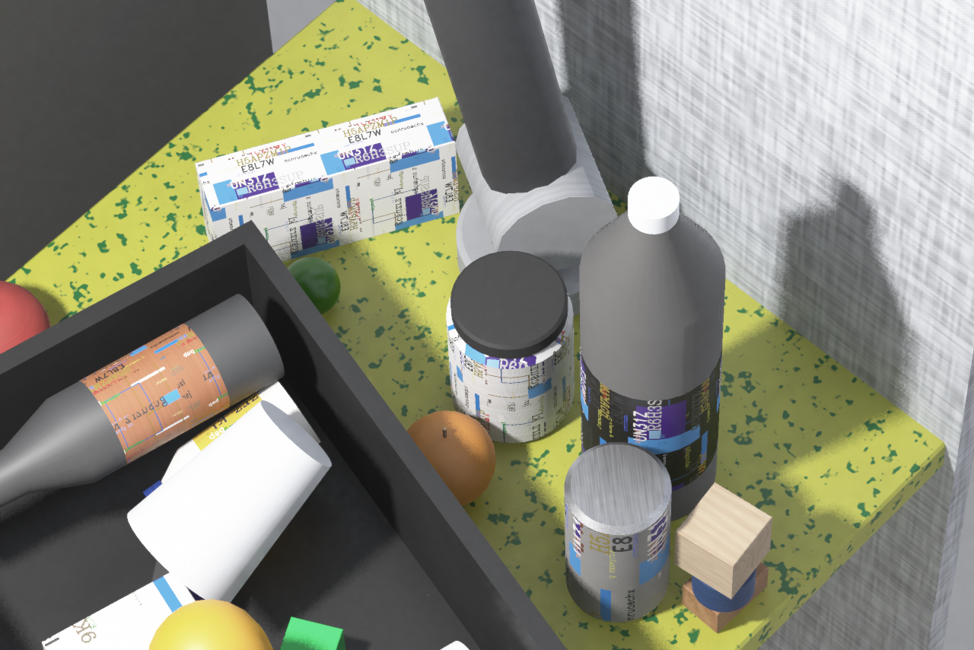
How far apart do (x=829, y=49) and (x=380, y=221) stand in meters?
0.43

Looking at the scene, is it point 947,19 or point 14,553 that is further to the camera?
point 14,553

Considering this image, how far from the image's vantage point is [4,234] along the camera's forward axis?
277.9cm

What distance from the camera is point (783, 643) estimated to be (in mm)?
2908

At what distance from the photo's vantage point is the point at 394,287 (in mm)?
2573

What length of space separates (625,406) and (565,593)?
15.8 centimetres

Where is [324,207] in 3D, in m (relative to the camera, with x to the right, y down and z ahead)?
(-0.108, -0.078, 2.548)

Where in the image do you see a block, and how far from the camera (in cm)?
[723,540], 235.2 cm

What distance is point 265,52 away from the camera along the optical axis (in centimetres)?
291.4

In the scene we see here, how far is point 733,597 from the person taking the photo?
2389mm

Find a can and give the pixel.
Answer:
(617, 531)

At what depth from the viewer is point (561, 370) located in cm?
245.4

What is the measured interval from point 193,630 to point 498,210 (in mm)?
373

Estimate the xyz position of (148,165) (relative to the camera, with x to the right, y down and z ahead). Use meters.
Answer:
(-0.233, -0.110, 2.632)

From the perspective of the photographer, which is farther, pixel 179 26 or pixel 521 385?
pixel 179 26

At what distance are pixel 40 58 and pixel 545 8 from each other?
392mm

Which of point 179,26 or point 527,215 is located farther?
point 179,26

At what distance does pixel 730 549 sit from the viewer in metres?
2.35

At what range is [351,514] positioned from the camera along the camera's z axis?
2.48 metres
